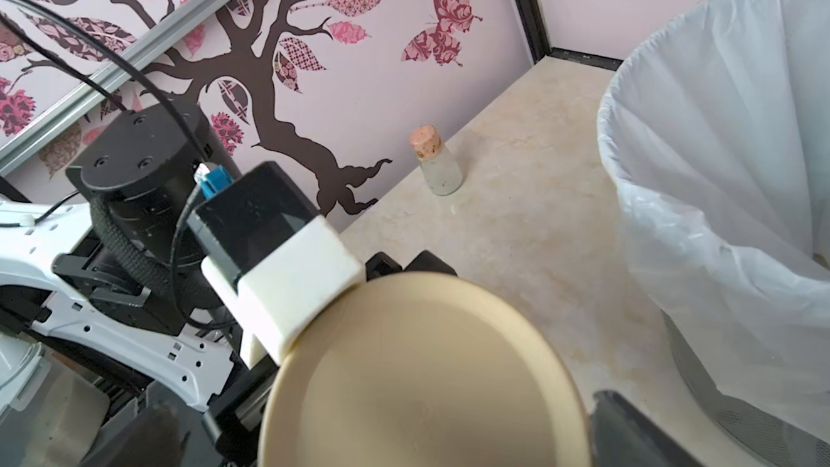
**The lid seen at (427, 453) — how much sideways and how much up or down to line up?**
right: 0.01 m, then down: 0.01 m

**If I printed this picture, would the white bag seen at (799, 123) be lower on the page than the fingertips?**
no

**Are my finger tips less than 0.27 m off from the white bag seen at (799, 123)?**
no

